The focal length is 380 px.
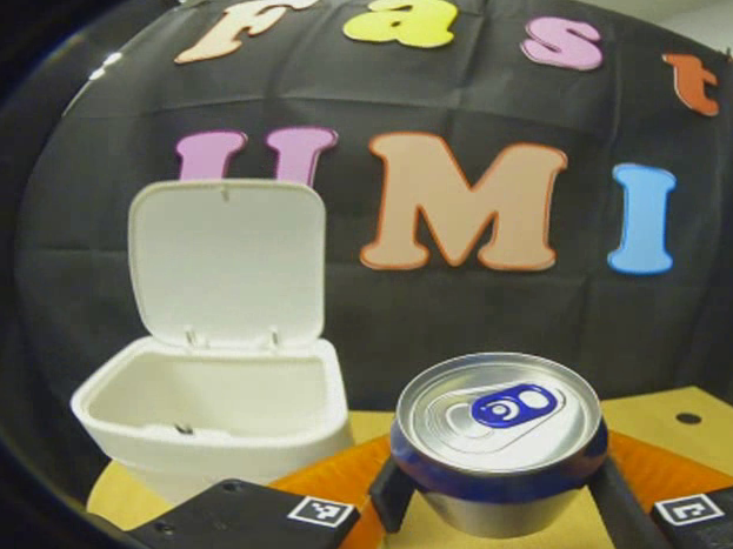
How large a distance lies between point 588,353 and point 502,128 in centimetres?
53.9

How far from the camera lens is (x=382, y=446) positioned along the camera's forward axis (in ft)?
0.425

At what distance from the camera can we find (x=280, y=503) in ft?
0.260

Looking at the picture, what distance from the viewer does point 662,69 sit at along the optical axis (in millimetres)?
521

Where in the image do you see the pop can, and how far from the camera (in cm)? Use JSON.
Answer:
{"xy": [500, 441], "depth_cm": 9.5}

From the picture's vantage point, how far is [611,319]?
62.1 cm

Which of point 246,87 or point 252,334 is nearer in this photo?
point 252,334

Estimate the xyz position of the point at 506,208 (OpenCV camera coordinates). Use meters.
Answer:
(0.239, -0.134, 0.605)

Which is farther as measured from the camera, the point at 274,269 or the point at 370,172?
the point at 370,172

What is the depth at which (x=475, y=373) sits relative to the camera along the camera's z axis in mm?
121

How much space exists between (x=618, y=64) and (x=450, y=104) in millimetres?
409

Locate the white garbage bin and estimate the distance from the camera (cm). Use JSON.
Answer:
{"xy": [215, 419], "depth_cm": 38.0}

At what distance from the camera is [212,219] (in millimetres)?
326

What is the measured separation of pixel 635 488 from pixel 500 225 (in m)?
0.594

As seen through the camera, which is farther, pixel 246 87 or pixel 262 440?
pixel 246 87

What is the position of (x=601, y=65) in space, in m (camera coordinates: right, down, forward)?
(0.440, -0.522, 0.549)

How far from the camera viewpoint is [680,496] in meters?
0.053

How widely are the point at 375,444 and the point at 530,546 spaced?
0.371 metres

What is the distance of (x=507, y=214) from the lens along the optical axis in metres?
0.607
